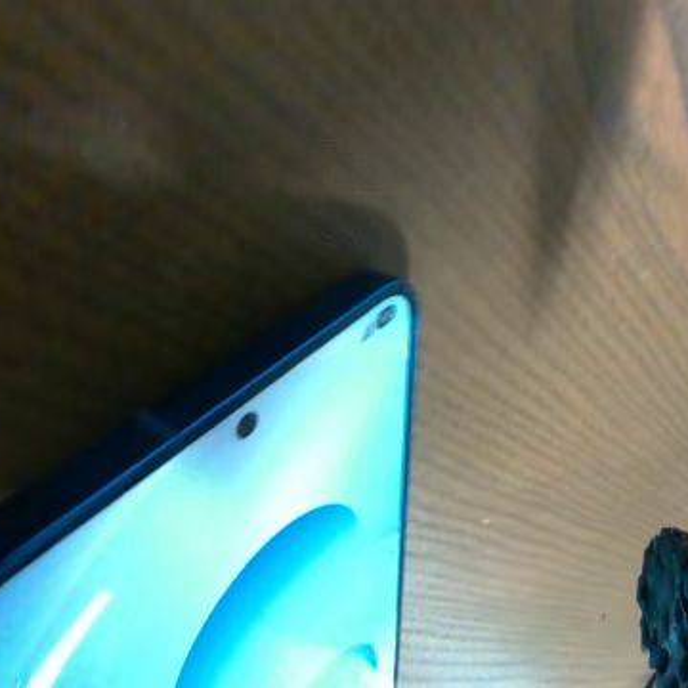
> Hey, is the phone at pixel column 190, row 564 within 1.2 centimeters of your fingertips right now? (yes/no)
no
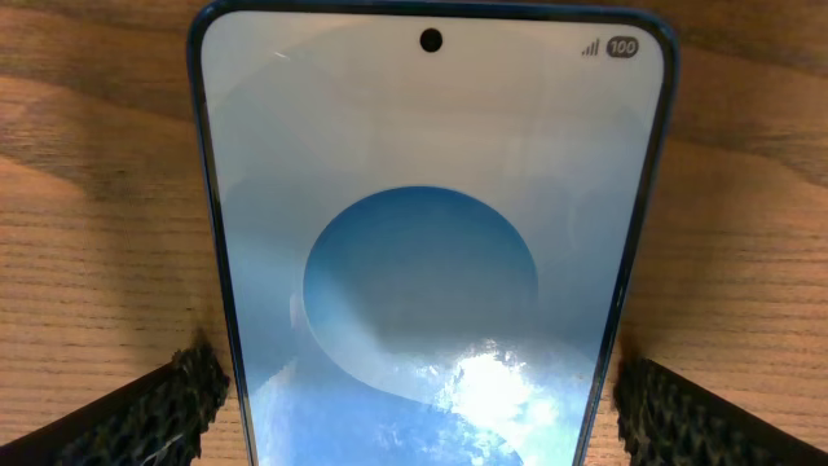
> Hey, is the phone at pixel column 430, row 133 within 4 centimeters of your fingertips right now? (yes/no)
no
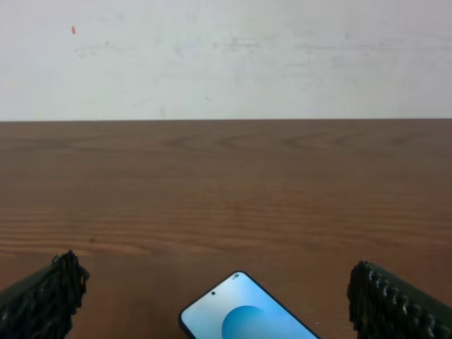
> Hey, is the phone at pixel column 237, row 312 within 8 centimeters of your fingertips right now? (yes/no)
no
